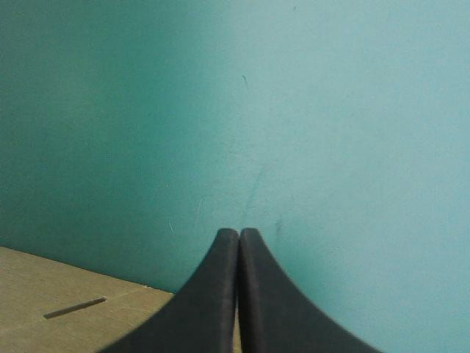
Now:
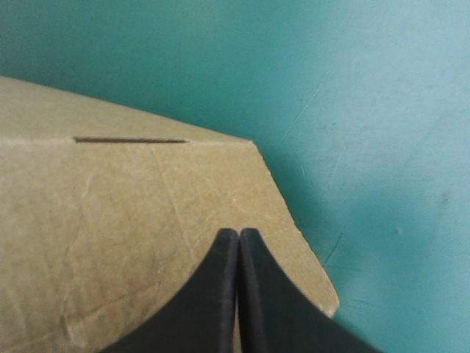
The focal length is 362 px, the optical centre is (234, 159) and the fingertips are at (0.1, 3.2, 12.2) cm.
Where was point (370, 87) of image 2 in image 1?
[212, 151]
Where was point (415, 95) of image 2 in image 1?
[244, 152]
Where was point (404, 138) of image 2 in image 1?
[242, 186]
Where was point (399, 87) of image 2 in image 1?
[232, 147]
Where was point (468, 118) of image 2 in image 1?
[282, 163]
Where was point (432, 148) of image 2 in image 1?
[263, 190]
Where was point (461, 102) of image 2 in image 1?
[275, 153]
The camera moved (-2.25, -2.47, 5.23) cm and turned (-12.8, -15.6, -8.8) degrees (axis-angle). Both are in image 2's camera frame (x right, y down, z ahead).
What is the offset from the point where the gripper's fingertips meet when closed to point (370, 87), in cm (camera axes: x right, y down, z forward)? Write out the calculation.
In image 1: (212, 151)
Lens distortion: small
Without the rotation = (212, 151) rotated by (12.8, 15.6, 8.8) degrees = (321, 71)
Parallax in x = 321 - 370 = -49 px
Pixels from centre = 321 - 234 = 87 px
Depth = (focal length × move right - pixels from centre × move ahead) / parallax = (362 × (-2.25) - 87 × 5.23) / (-49) = (-814.5 - 455.01) / (-49) = -1269.51 / (-49) = 25.9 cm
Right of the camera = (x - centre x) × depth / focal length = (370 - 234) × 25.9 / 362 = 9.7 cm
Down from the camera = (y - centre y) × depth / focal length = (87 - 159) × 25.9 / 362 = -5.2 cm
From the fingertips = (right, down, depth) - fingertips = (9.7, -5.2, 25.9) - (0.1, 3.2, 12.2) = (9.6, -8.4, 13.7) cm
Between the fingers? no
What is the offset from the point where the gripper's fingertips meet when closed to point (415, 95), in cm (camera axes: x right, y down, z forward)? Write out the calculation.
In image 1: (244, 152)
Lens distortion: small
Without the rotation = (244, 152) rotated by (12.8, 15.6, 8.8) degrees = (355, 77)
Parallax in x = 355 - 415 = -60 px
Pixels from centre = 355 - 234 = 121 px
Depth = (focal length × move right - pixels from centre × move ahead) / parallax = (362 × (-2.25) - 121 × 5.23) / (-60) = (-814.5 - 632.83) / (-60) = -1447.33 / (-60) = 24.1 cm
Right of the camera = (x - centre x) × depth / focal length = (415 - 234) × 24.1 / 362 = 12.1 cm
Down from the camera = (y - centre y) × depth / focal length = (95 - 159) × 24.1 / 362 = -4.3 cm
From the fingertips = (right, down, depth) - fingertips = (12.1, -4.3, 24.1) - (0.1, 3.2, 12.2) = (12.0, -7.5, 11.9) cm
Between the fingers? no
